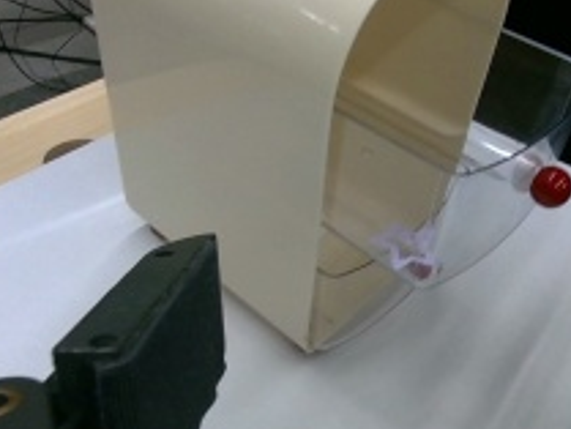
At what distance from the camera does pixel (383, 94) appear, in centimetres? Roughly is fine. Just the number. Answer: 34
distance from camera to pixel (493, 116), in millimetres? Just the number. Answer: 301
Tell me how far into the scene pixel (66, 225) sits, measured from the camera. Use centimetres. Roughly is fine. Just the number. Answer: 40
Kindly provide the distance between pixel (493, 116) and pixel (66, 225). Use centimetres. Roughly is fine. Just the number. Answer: 27
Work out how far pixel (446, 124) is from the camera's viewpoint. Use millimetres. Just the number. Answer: 321
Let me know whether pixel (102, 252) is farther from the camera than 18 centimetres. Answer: yes
